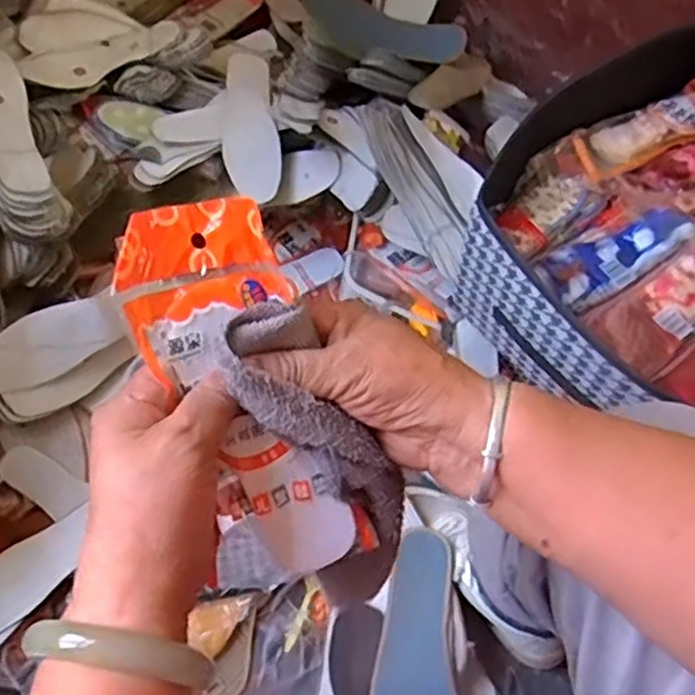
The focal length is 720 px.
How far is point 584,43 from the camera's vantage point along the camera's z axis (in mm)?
1097

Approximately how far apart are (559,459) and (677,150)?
602 mm

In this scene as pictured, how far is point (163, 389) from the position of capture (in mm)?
320

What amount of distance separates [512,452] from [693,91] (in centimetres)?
71.6

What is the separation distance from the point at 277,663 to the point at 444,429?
0.53 m

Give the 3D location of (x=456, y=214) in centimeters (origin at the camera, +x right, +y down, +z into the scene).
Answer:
(13.1, -16.0, 86.5)

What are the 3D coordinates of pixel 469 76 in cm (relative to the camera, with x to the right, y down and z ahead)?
(18.3, -40.6, 107.7)

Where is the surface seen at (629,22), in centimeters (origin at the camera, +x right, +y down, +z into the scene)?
(40.8, -47.1, 104.4)

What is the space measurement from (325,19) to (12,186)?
21.87 inches

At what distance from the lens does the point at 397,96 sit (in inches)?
38.53

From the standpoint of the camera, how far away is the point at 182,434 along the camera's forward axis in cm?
29.8

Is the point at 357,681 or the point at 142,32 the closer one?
the point at 357,681

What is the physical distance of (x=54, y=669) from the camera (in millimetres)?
268

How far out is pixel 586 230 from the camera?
0.76 metres

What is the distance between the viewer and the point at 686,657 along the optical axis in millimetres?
331

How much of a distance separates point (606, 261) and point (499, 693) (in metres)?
0.46

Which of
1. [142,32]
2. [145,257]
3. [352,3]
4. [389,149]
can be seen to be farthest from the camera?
[352,3]

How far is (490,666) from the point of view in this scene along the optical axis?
0.76 m

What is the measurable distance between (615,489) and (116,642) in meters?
0.21

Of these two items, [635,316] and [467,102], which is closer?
[635,316]

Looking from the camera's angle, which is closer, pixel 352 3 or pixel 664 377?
pixel 664 377

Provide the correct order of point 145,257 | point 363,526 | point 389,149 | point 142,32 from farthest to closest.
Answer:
1. point 142,32
2. point 389,149
3. point 363,526
4. point 145,257

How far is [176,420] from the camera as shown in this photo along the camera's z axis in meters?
0.30
